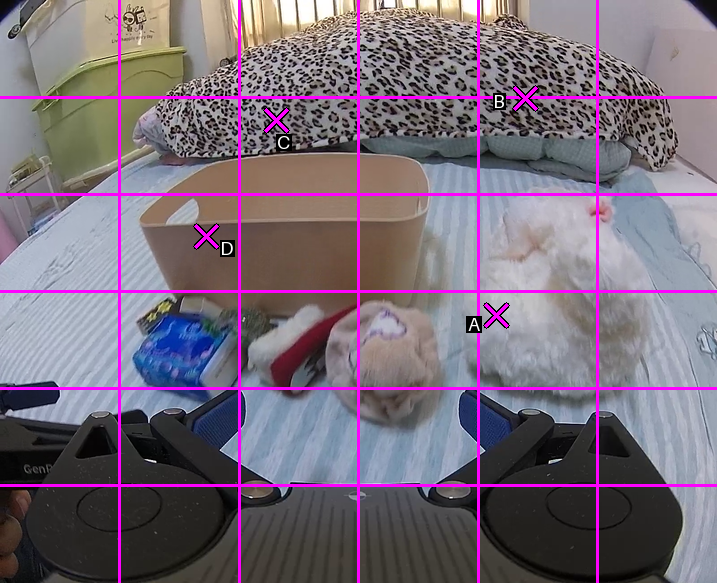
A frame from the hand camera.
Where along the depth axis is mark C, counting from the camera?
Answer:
70.9 centimetres from the camera.
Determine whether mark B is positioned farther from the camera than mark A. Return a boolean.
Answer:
true
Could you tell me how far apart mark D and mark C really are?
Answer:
Straight line: 60.8 centimetres.
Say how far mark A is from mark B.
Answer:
About 60.2 centimetres apart.
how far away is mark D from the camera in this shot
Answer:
About 26.4 centimetres.
